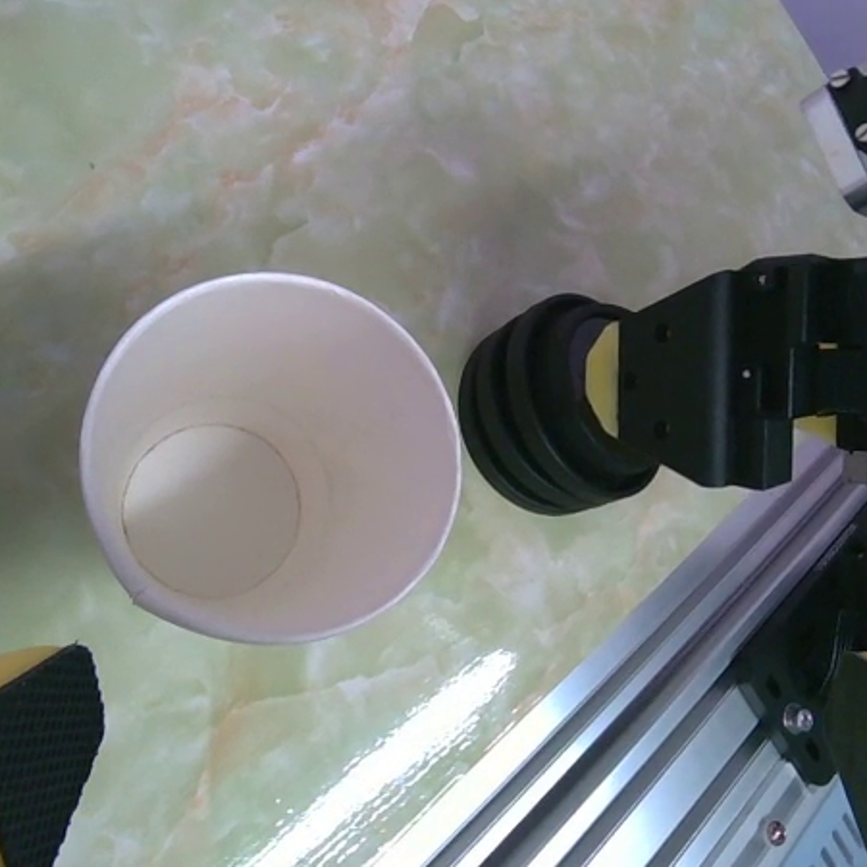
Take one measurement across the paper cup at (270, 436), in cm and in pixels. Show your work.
Actual size ~ 8.5 cm
Endpoints: (270, 274), (270, 642)
Size in the image = 642 - 274 = 368 px
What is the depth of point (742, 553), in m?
0.377
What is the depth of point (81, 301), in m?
0.268
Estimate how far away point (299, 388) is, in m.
0.233
